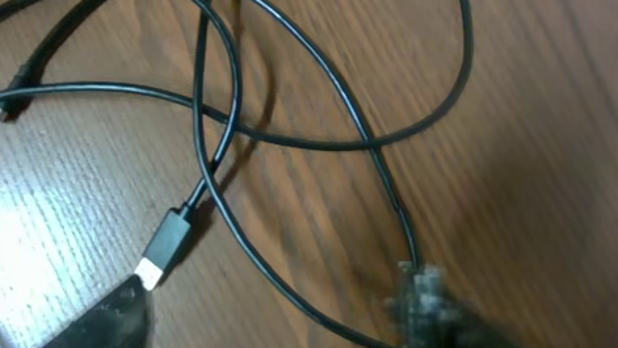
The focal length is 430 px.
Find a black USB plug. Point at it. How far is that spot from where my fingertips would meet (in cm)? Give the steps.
Where the fingertips would meet: at (261, 316), depth: about 9.5 cm
Black USB plug: at (168, 240), depth: about 20.1 cm
Forward = object depth - fingertip depth = 20.1 - 9.5 = 10.6 cm
Right of the fingertips: about -4.4 cm
Down from the fingertips: about 0.4 cm
Distance = sqrt(forward^2 + right^2 + down^2) = sqrt(10.6^2 + (-4.4)^2 + 0.4^2) = 11.5 cm
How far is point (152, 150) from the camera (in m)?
0.216
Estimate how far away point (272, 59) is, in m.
0.225
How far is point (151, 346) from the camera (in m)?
0.204
